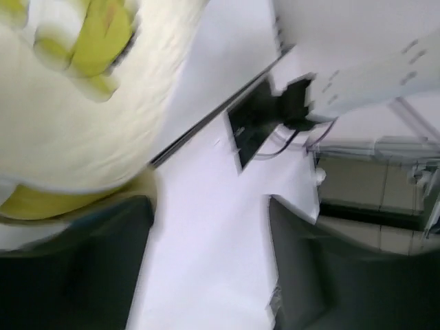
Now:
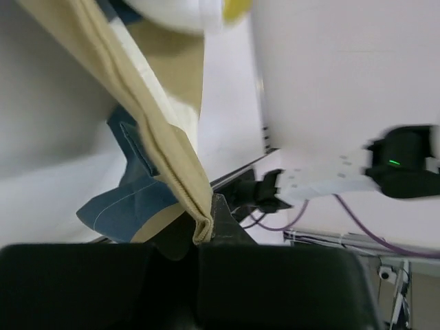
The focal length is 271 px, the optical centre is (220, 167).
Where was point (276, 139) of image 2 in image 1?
[290, 31]
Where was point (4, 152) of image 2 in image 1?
out of view
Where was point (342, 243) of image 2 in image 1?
[375, 149]
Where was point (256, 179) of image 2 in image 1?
[273, 91]
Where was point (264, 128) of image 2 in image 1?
[276, 20]
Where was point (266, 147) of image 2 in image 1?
[280, 45]
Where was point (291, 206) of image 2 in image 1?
[332, 119]
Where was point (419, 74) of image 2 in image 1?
out of view
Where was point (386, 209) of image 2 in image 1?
[434, 102]
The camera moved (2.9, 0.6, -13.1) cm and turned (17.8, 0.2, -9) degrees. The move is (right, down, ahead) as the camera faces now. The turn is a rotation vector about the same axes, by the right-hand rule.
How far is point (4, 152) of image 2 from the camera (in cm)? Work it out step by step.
Same point in image 1: out of view, so can't triangulate
Depth ≈ 28.9 cm
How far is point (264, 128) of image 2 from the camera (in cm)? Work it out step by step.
Same point in image 1: (276, 20)
Lens distortion: small
Corrected for the turn = (276, 20) rotated by (-17.8, -0.2, 9) degrees = (283, 125)
Disparity in x = 283 − 264 = 19 px
Pixels from centre = 283 − 220 = 63 px
Depth = (focal length × move right − pixels from centre × move ahead) ÷ disparity = (271 × 2.9 − 63 × (-13.1)) ÷ 19 = (785.9 − (-825.3)) ÷ 19 = 1611.2 ÷ 19 = 84.8 cm
